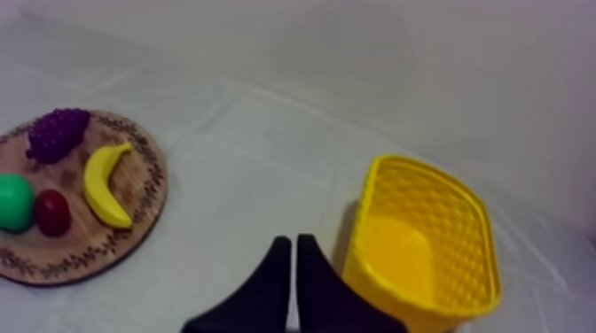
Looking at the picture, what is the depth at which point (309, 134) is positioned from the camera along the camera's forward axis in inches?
24.12

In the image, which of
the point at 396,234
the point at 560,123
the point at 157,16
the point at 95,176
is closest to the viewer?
the point at 95,176

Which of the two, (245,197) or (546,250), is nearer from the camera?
(245,197)

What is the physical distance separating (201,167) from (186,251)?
5.70 inches

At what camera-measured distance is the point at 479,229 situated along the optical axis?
420mm

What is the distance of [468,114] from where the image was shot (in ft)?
1.964

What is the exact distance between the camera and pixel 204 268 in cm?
36.9

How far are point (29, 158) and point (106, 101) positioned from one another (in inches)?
7.69

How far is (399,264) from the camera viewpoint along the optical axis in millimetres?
448

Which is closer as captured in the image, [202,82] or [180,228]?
[180,228]

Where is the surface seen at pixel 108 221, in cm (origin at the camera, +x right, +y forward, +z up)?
(-23.0, 34.9, -6.3)

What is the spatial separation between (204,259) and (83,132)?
274mm

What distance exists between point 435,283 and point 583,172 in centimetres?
47.4

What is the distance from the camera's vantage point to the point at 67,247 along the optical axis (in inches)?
12.57

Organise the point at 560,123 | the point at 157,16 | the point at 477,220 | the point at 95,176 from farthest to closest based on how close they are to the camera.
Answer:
the point at 157,16, the point at 560,123, the point at 477,220, the point at 95,176

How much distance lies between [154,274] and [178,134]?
249mm

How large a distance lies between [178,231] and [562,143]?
71.3cm

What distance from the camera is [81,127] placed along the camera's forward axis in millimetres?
427

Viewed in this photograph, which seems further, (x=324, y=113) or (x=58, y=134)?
(x=324, y=113)

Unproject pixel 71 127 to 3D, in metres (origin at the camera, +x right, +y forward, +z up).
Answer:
(-0.337, 0.406, 0.058)

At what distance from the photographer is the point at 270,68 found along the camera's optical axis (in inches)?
25.62

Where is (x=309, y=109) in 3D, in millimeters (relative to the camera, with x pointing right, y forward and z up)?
(5, 670, 115)

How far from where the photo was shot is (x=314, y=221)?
46.8 centimetres
